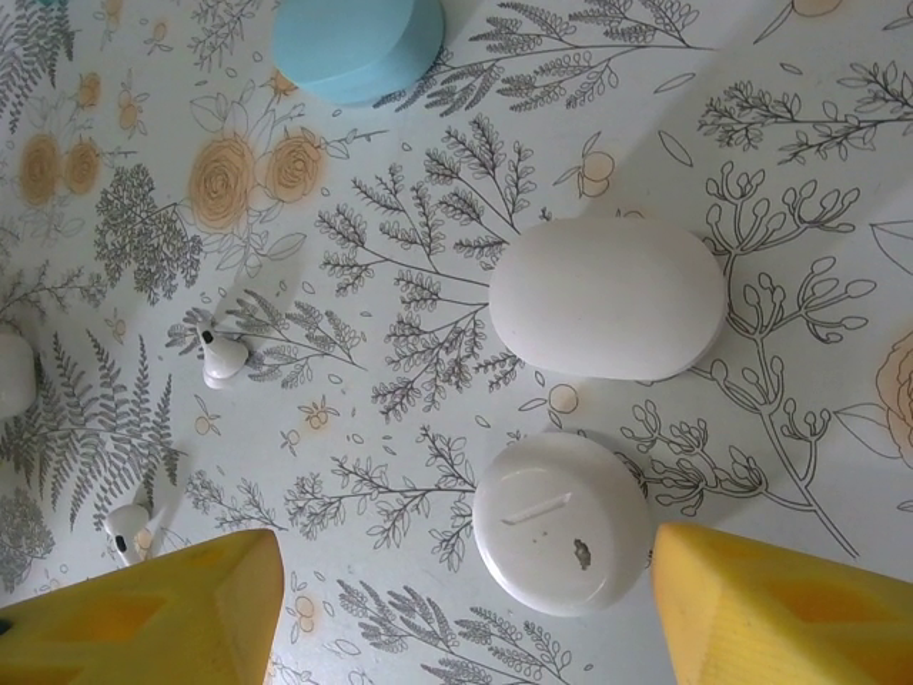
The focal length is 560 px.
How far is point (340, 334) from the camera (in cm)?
20.6
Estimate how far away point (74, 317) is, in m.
0.285
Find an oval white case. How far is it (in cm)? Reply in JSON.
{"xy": [607, 296], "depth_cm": 13.6}
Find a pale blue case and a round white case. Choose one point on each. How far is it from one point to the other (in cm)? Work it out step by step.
Pale blue case: pixel (357, 43), depth ≈ 17.5 cm
Round white case: pixel (561, 521), depth ≈ 14.5 cm
Offset across the image ≈ 15.3 cm
Depth offset = 17.5 − 14.5 = 3.0 cm
Total distance = √(offset across the image² + depth offset²) = √(15.3² + 3.0²) = 15.6 cm
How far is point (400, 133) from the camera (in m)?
0.196
